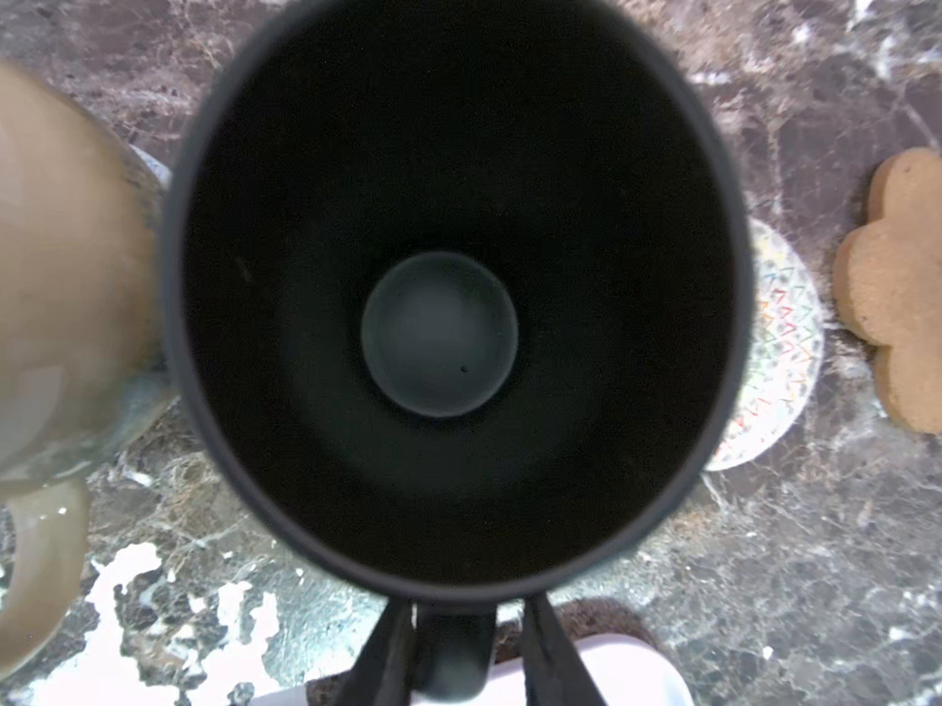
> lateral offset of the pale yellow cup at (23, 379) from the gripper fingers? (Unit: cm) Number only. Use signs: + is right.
-8.1
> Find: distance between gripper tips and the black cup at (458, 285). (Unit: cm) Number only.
9.9
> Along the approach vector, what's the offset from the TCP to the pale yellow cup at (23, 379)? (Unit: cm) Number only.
0.9
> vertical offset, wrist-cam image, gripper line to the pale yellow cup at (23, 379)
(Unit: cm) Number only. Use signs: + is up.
+5.2
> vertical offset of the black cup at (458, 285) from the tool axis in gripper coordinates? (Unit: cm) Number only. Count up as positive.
+4.6
